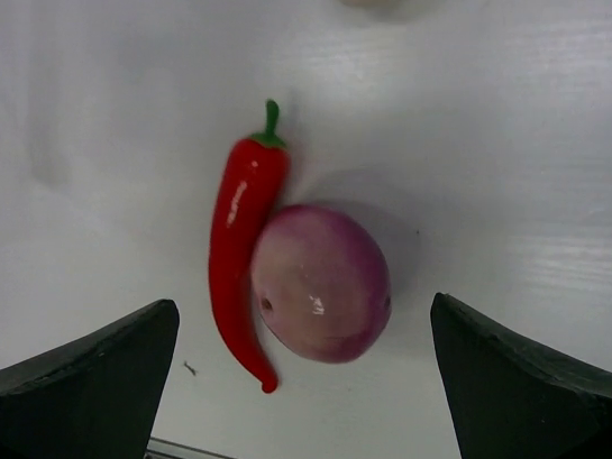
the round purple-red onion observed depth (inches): 7.3
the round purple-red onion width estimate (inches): 2.5
